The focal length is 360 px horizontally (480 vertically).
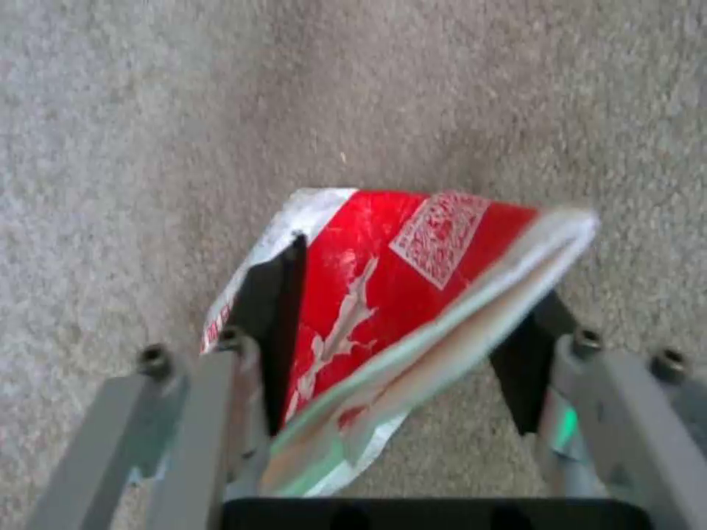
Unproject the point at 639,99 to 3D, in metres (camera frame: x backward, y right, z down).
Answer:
(-0.137, 0.110, -0.049)

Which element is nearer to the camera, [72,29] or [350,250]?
[350,250]

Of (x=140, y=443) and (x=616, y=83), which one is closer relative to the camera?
(x=140, y=443)

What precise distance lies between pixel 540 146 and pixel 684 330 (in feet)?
0.258

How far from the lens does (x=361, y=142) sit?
0.499 ft

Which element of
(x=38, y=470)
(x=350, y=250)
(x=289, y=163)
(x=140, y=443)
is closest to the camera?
(x=140, y=443)

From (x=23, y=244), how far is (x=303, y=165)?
14.6 centimetres

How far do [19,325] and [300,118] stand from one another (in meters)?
0.166

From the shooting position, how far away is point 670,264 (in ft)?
0.458

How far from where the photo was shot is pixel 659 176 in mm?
138

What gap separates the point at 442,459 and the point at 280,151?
0.408ft

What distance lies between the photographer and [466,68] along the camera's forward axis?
144 mm

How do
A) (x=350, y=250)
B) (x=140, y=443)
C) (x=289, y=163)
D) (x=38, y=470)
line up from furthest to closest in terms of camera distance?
(x=38, y=470), (x=289, y=163), (x=350, y=250), (x=140, y=443)

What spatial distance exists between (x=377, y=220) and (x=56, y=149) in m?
0.160

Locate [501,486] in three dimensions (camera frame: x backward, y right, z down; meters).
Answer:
(-0.155, 0.064, 0.072)

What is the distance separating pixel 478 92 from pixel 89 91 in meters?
0.176

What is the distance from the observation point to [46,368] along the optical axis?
0.181 m

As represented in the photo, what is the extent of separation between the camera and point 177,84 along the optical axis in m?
0.160

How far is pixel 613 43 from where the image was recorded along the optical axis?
13.7 cm

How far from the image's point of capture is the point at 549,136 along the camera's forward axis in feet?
0.466

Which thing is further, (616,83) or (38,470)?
(38,470)

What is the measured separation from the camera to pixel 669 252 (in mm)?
139

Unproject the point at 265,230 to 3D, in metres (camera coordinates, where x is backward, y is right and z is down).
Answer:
(-0.159, -0.040, -0.012)
